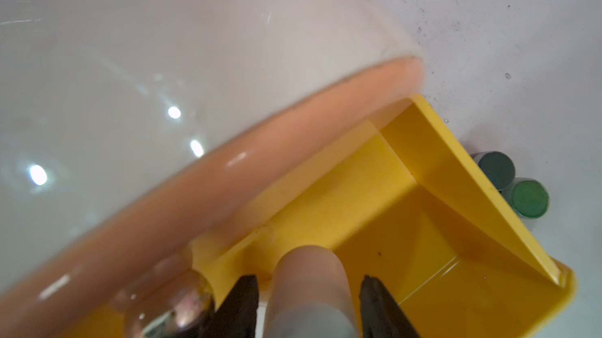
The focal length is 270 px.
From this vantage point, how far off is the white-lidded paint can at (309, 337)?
7.9 cm
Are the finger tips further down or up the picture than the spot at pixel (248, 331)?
up
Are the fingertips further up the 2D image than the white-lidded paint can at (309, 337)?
yes
